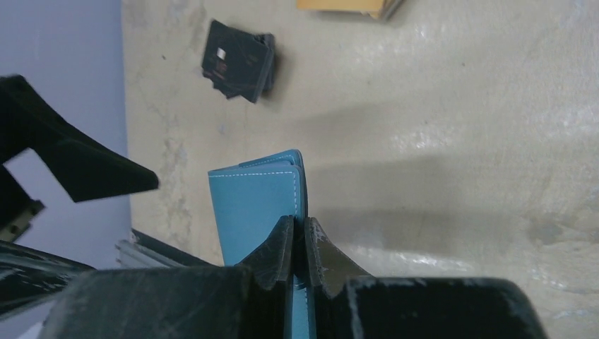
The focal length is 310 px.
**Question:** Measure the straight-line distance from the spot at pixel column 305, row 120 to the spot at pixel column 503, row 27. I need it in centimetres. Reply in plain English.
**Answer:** Roughly 16.2 centimeters.

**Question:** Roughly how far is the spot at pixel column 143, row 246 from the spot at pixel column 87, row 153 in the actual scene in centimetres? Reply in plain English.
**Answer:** Just about 41.6 centimeters.

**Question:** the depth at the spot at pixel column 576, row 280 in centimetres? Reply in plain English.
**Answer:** Somewhere near 16.2 centimeters.

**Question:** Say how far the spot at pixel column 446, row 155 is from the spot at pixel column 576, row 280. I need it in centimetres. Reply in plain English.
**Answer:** They're about 9.6 centimeters apart.

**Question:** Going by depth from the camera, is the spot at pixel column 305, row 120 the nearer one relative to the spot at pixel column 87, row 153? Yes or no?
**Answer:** No

